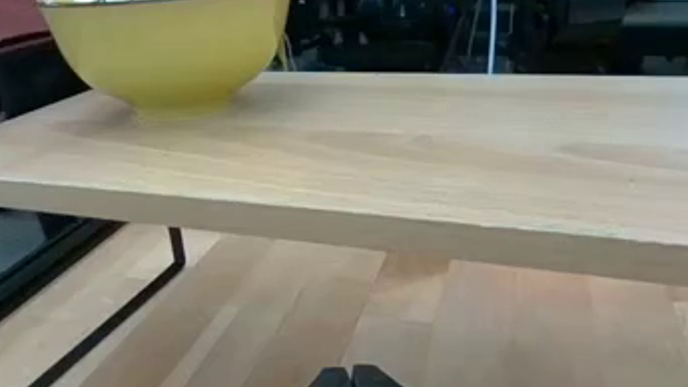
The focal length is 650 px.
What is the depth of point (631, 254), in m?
0.16
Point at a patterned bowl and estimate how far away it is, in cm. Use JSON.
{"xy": [168, 40], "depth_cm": 25.6}
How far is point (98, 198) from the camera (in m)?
0.23
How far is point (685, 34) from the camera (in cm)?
97.1
